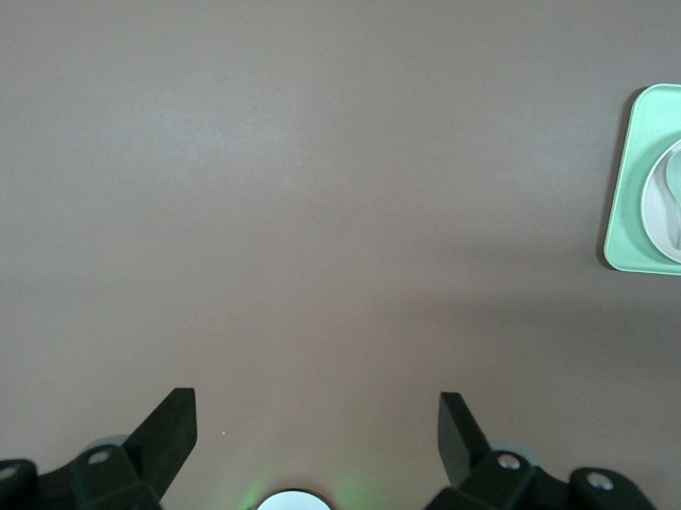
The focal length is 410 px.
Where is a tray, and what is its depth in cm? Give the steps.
Pixel: (653, 132)
Endpoints: (642, 92), (642, 271)
Apparent span = 271 − 92 = 179 px
True span ≈ 25.7 cm
Depth = focal length × true span / apparent span = 410 × 25.7 / 179 = 58.9 cm
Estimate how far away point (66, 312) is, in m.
0.654
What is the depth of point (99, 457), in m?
0.104
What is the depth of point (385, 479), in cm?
69.3
